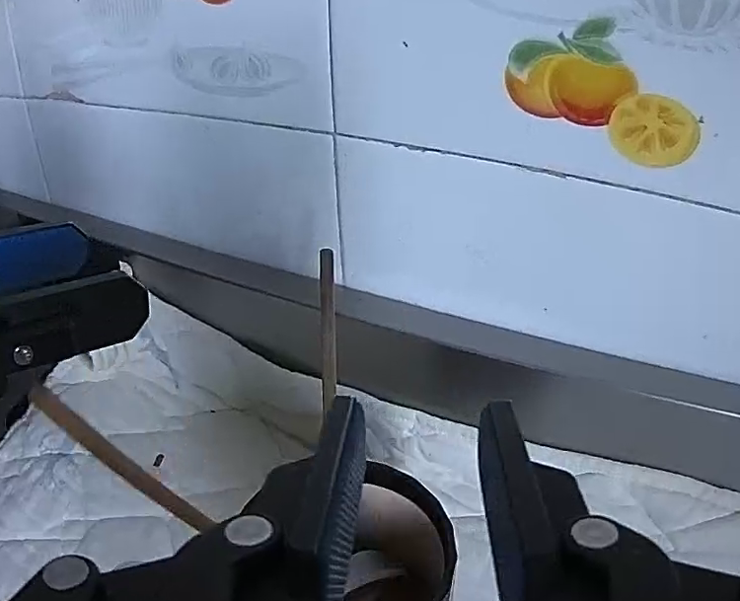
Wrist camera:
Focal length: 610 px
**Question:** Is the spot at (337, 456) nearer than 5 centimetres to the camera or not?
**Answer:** no

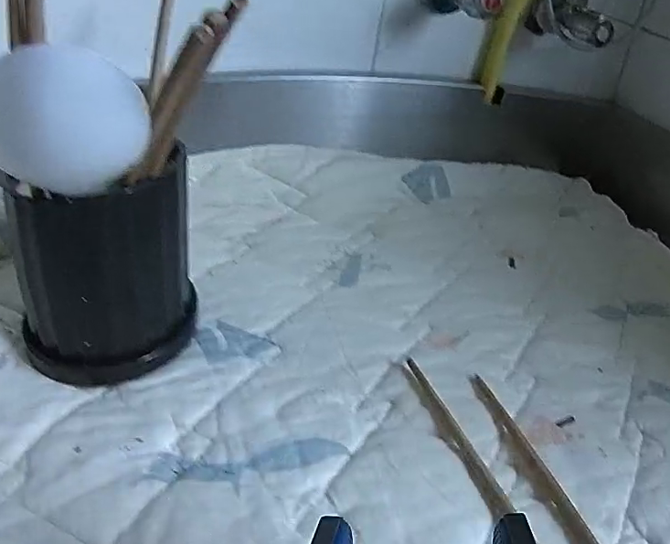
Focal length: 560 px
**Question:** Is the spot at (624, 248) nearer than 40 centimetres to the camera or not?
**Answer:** no

